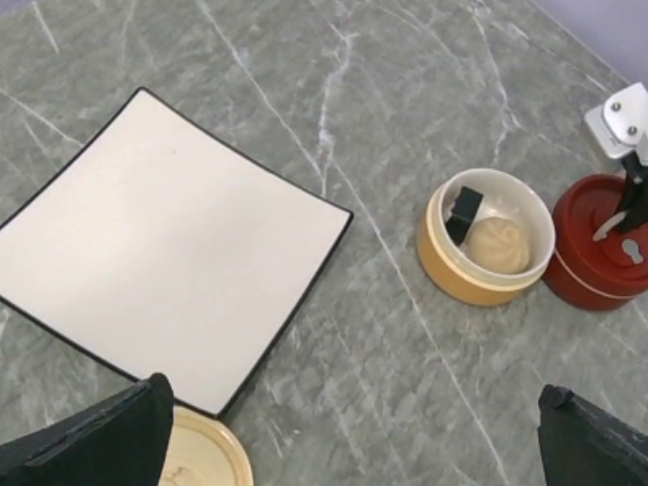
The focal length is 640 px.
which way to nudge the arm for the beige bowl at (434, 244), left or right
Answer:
Hmm, right.
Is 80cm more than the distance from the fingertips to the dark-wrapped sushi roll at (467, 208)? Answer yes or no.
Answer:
yes
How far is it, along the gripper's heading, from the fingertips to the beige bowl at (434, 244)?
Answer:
30.9cm along the approach axis.
